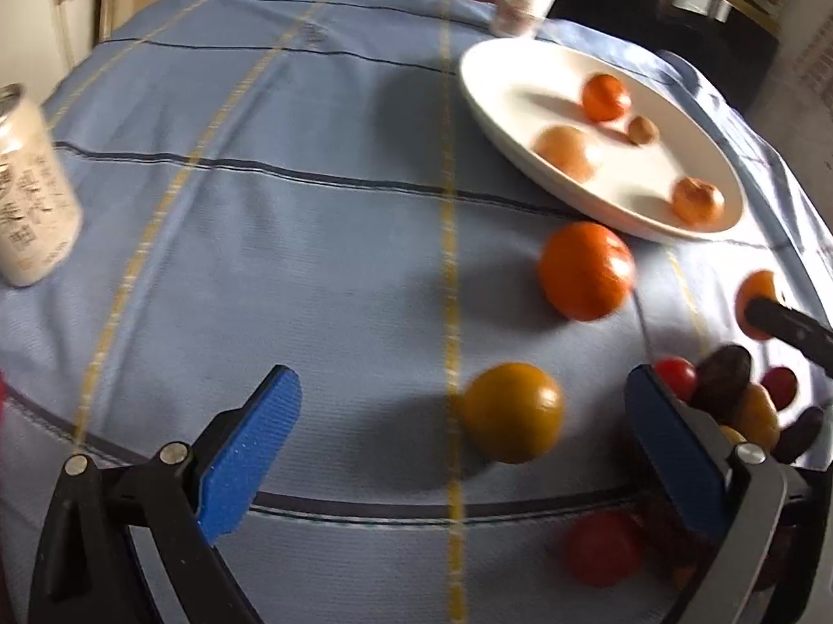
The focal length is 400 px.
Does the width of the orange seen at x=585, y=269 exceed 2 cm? yes
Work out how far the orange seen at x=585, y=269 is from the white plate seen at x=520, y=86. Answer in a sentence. My estimate is 22.0 cm.
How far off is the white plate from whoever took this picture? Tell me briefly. Looks like 32.6 cm.
